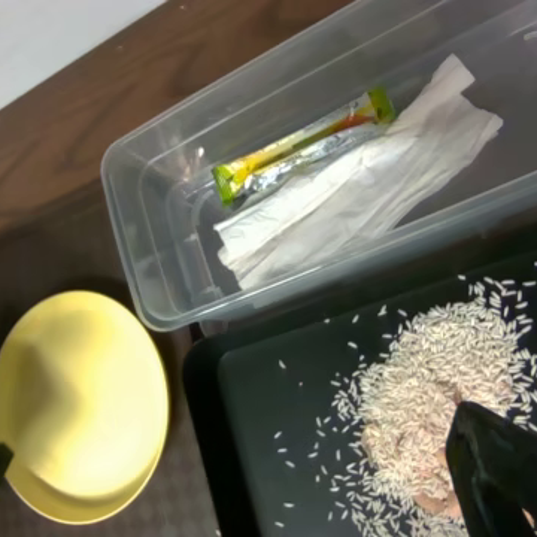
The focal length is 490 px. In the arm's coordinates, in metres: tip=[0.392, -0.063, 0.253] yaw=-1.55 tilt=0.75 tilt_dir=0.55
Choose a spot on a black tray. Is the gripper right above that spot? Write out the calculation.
Black tray: pixel (248, 394)
Where the gripper would land: (370, 390)
Error right in the picture ≈ -0.087 m
Error up in the picture ≈ -0.005 m
Picture right, in the arm's axes = (cos(yaw), sin(yaw)) = (cos(-1.55), sin(-1.55)) = (0.021, -1.000)
Picture up, in the arm's axes = (-sin(yaw), cos(yaw)) = (1.000, 0.021)
Move = error right × picture right + error up × picture up = -0.087 × (0.021, -1.000) + (-0.005) × (1.000, 0.021) = (-0.007, 0.087) m
Target = tip + move = (0.392, -0.063) + (-0.007, 0.087) = (0.385, 0.024) m
Distance to move = √((-0.007)² + 0.087²) = 0.087 m
Lined up (within 0.02 m)? 0.087 ≥ 0.02, so no
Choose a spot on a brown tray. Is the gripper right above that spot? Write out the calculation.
Brown tray: pixel (36, 261)
Where the gripper would land: (370, 390)
Error right in the picture ≈ -0.300 m
Error up in the picture ≈ 0.111 m
Picture right, in the arm's axes = (cos(yaw), sin(yaw)) = (cos(-1.55), sin(-1.55)) = (0.021, -1.000)
Picture up, in the arm's axes = (-sin(yaw), cos(yaw)) = (1.000, 0.021)
Move = error right × picture right + error up × picture up = -0.300 × (0.021, -1.000) + 0.111 × (1.000, 0.021) = (0.105, 0.302) m
Target = tip + move = (0.392, -0.063) + (0.105, 0.302) = (0.497, 0.239) m
Distance to move = √(0.105² + 0.302²) = 0.320 m
Lined up (within 0.02 m)? 0.320 ≥ 0.02, so no
